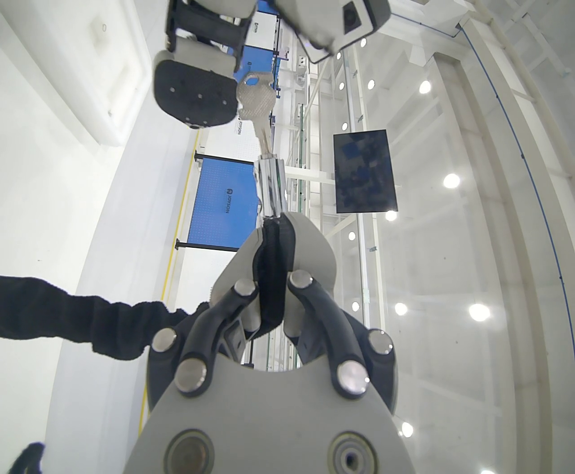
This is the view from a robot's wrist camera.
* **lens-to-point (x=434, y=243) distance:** 3.48 m.
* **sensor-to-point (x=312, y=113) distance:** 5.48 m.
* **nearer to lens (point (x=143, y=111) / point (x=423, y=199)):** Point (x=143, y=111).
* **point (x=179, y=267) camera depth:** 2.70 m.
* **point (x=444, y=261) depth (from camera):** 3.33 m.
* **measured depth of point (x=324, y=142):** 5.32 m.
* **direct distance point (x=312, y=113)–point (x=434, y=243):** 4.19 m.
